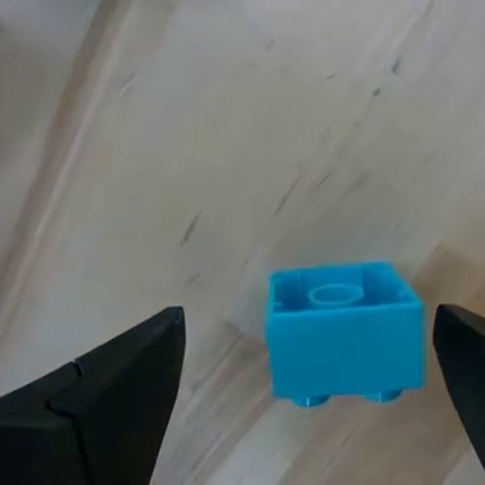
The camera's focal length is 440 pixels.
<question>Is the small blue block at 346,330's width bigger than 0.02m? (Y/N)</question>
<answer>Y</answer>
